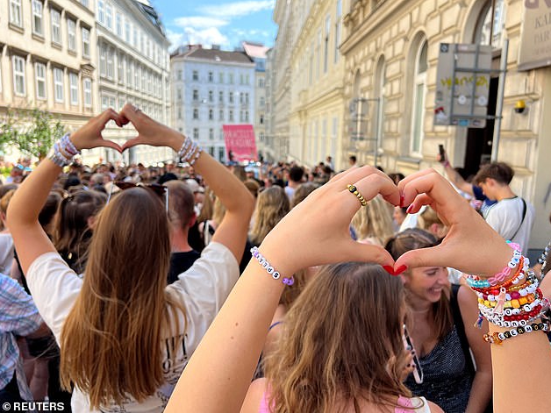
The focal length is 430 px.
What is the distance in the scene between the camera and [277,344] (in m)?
1.62

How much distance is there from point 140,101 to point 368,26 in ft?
110

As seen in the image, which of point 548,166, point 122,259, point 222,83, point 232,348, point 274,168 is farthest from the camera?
point 222,83

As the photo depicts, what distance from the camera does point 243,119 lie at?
71.7m

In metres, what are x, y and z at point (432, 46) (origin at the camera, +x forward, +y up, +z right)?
(7.54, 2.83, 2.79)

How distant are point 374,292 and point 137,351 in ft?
3.07

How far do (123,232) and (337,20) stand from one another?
18247mm

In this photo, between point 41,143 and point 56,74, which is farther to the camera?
point 56,74

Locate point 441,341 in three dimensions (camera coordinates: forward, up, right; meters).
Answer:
(1.99, -0.63, 0.78)

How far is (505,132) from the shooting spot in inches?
215

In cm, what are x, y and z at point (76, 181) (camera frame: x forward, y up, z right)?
(716, 41, -334)

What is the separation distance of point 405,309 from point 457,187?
401 cm

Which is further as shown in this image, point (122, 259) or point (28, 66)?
point (28, 66)

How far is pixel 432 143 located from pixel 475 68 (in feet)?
8.08

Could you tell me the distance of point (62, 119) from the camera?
987 inches

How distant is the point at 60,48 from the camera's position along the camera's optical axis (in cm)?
2414

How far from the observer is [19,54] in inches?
800

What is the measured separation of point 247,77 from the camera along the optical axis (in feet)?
233

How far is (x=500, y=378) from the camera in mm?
892

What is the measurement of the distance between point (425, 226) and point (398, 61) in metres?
6.81

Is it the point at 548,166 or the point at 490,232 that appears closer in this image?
the point at 490,232

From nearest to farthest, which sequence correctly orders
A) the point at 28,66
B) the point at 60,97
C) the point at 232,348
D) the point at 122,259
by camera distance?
1. the point at 232,348
2. the point at 122,259
3. the point at 28,66
4. the point at 60,97

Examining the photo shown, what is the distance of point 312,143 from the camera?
81.1 feet
